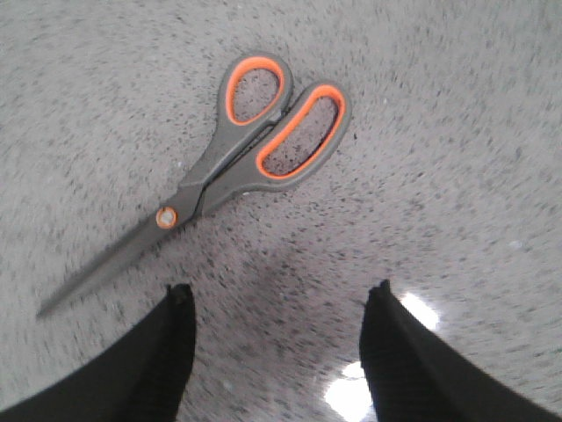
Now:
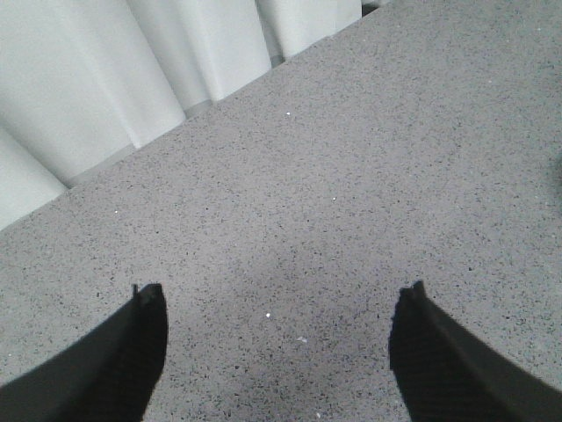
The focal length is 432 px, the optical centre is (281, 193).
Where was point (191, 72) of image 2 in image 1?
out of view
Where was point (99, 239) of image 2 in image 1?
out of view
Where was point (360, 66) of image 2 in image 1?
out of view
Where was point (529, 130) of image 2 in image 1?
out of view
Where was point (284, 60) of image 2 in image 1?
out of view
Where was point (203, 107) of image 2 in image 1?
out of view
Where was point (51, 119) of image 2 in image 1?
out of view
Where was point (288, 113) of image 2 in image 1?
out of view
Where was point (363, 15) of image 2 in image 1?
out of view
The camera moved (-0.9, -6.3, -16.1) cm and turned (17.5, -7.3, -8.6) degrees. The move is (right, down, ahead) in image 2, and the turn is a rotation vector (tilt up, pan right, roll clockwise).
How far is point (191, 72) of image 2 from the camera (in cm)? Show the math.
Same point in image 1: out of view, so can't triangulate
Depth by eye ≈ 49.9 cm
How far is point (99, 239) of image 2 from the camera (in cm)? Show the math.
Same point in image 1: out of view, so can't triangulate
Depth by eye ≈ 45.6 cm
